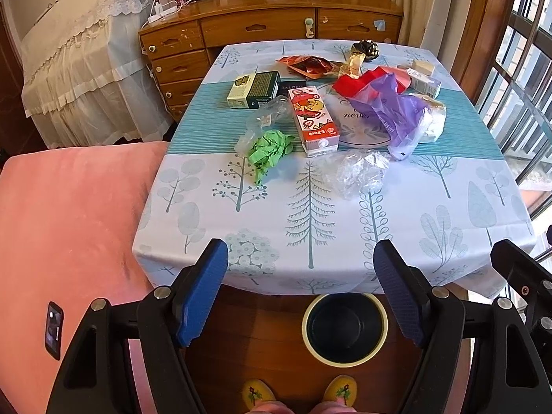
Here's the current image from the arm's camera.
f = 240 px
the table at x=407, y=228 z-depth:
10 inches
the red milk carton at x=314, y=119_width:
2 inches
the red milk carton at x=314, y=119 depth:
13 inches
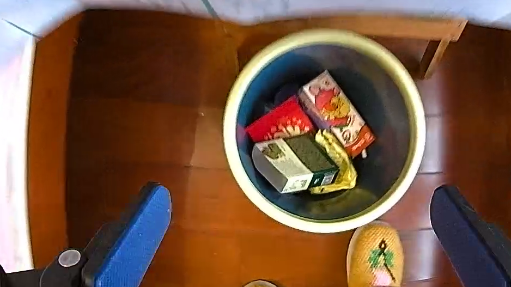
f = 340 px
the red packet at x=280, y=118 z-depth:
18 inches
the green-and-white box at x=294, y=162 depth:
17 inches
